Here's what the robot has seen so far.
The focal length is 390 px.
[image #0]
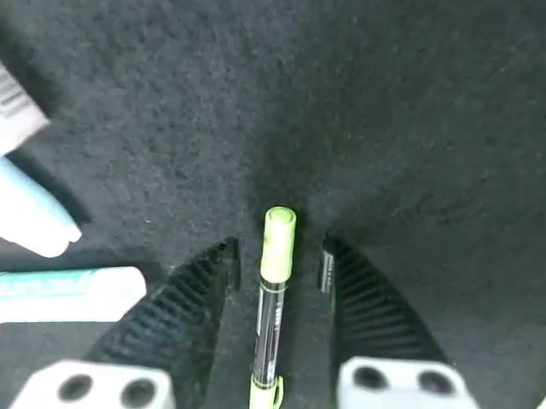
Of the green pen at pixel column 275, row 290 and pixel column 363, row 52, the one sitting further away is the green pen at pixel column 275, row 290.
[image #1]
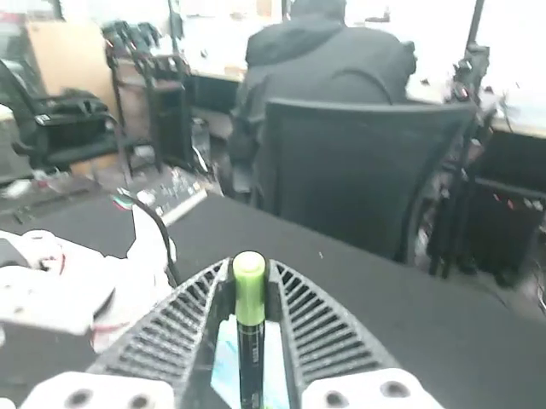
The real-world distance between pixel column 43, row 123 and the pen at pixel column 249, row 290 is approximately 206.6 cm.
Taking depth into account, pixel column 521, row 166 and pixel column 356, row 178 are 101.4 cm apart.
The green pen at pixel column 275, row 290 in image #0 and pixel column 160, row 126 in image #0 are 6.4 cm apart.
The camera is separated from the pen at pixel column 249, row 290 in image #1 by 12.6 cm.
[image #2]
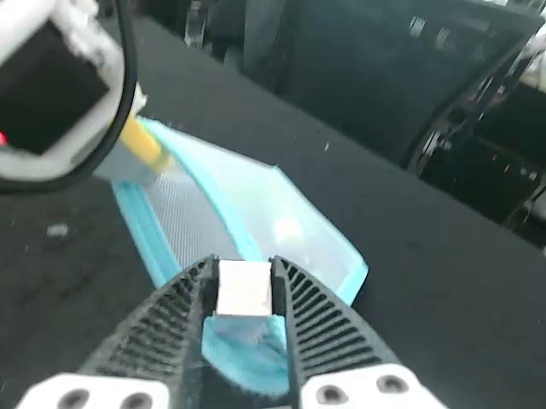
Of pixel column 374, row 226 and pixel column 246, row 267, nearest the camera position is pixel column 246, row 267.
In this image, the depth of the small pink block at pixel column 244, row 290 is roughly 12.4 cm.
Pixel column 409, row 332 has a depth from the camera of 28.0 cm.
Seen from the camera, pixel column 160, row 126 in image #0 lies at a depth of 10.7 cm.
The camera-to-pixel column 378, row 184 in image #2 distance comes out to 42.1 cm.
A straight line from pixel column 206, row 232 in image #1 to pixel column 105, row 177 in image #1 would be 199.3 cm long.
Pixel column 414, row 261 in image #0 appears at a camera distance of 12.4 cm.
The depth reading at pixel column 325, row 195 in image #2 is 38.6 cm.
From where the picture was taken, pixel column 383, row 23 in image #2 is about 61.4 cm away.
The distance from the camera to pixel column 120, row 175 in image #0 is 12.0 cm.
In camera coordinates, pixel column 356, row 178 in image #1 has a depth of 79.8 cm.
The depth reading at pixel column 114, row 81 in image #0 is 10.1 cm.
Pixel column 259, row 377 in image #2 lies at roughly 15.0 cm from the camera.
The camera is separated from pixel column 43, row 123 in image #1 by 185.1 cm.
